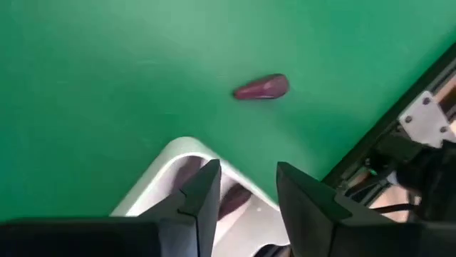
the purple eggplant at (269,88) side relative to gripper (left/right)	right
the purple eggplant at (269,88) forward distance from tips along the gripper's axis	138 millimeters
